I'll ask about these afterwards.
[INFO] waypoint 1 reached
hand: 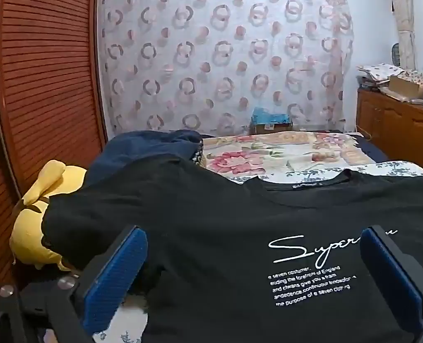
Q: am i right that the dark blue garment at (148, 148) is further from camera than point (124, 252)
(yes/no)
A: Yes.
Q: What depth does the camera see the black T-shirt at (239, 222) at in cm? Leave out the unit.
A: 35.6
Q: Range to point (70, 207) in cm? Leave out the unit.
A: 29.1
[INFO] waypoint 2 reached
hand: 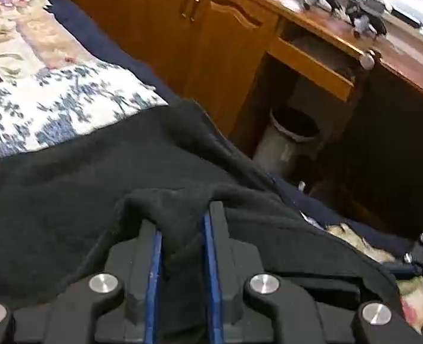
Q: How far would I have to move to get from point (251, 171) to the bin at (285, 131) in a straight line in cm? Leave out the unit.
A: 128.8
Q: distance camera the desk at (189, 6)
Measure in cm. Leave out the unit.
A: 139.2
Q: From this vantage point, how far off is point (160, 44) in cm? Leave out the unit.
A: 158.0
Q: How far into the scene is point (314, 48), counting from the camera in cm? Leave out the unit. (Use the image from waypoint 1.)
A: 190.2
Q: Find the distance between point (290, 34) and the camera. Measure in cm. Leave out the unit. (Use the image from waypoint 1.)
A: 187.9
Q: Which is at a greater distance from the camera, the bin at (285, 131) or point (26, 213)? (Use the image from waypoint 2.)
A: bin at (285, 131)
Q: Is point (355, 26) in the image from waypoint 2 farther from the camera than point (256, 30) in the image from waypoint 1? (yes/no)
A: No.
